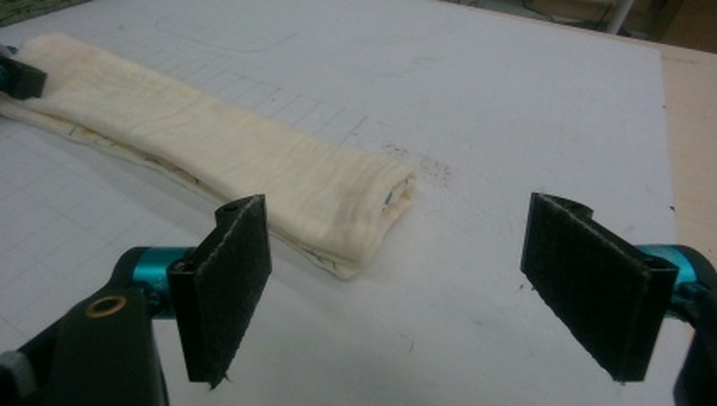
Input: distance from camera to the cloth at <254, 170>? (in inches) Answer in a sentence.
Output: The cloth at <254, 170> is at a depth of 8.1 in.
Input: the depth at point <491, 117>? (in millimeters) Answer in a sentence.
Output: Point <491, 117> has a depth from the camera of 272 mm.
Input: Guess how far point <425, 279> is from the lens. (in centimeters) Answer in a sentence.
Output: The estimated depth of point <425, 279> from the camera is 17.4 cm.
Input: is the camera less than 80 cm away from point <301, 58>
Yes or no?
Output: yes
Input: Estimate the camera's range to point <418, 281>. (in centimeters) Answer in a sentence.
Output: From the lens, point <418, 281> is about 17.4 cm away.
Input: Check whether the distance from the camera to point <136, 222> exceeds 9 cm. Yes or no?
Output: yes
